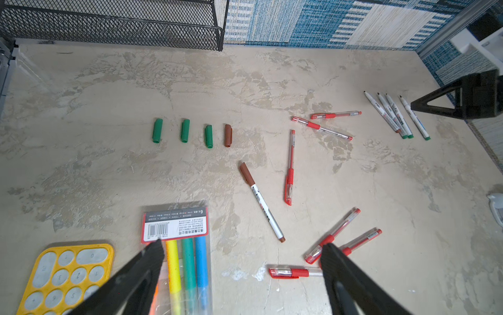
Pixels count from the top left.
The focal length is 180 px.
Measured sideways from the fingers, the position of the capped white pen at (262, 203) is 3.4 cm right.
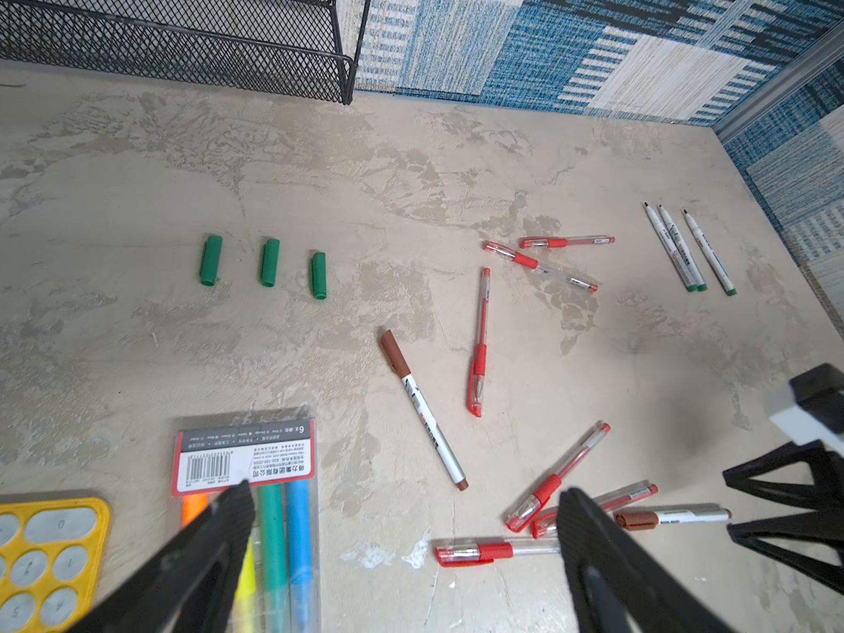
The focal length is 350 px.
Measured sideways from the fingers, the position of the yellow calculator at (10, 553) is 22.8 cm left.
